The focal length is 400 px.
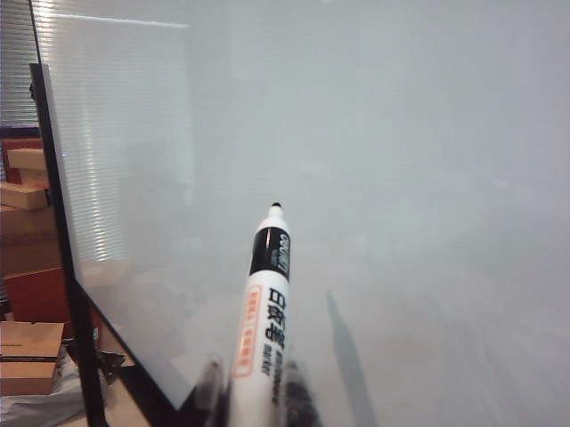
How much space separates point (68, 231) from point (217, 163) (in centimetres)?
71.8

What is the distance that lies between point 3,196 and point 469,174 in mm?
2024

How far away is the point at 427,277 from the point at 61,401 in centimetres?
194.2

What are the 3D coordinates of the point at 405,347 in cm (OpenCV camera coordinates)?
(6.3, 7.4, 22.1)

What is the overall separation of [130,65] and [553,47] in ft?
1.493

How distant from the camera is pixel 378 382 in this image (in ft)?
0.796

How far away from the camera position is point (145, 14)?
0.435 meters

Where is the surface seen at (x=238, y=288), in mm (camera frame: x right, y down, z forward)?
(-46, 68, 361)

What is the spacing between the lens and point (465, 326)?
192 millimetres

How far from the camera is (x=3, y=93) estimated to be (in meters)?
1.648

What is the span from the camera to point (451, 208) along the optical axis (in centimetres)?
18.8

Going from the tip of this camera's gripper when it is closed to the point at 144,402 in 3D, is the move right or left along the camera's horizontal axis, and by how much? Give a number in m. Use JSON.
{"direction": "left", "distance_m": 0.198}

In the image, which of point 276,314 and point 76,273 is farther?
point 76,273

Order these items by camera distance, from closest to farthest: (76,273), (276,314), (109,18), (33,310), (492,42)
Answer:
(276,314) < (492,42) < (109,18) < (76,273) < (33,310)

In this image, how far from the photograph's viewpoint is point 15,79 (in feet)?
5.414

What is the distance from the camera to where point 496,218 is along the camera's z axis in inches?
6.81

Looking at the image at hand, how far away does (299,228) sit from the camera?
27.9cm

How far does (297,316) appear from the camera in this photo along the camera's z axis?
29.3cm

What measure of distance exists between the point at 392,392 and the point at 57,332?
2.061m

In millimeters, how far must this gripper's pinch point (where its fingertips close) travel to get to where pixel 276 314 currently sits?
17

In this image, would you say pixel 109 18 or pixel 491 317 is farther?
pixel 109 18

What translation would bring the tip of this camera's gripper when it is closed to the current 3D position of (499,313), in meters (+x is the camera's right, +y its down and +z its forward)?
(0.100, 0.007, 0.082)

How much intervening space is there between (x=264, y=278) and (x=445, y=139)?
0.384ft

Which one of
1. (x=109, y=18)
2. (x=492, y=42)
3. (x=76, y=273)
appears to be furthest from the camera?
(x=76, y=273)

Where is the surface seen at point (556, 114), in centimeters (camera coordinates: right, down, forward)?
(9.9, -3.7, 15.1)

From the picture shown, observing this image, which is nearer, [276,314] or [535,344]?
[276,314]

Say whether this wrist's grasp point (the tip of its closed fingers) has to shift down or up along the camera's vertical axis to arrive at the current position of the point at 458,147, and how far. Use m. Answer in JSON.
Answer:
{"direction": "up", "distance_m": 0.067}
